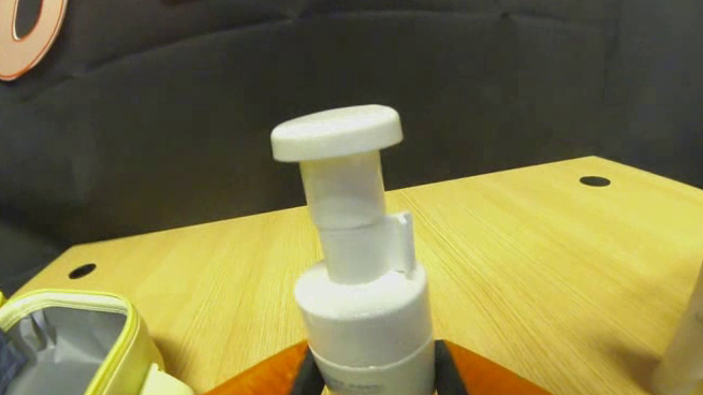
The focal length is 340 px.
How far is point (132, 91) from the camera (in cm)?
39.3
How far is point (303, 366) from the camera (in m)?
0.119
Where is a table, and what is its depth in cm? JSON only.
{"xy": [531, 263], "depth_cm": 30.9}
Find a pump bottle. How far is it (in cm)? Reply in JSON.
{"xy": [365, 295], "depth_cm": 9.8}
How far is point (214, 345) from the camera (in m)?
0.253
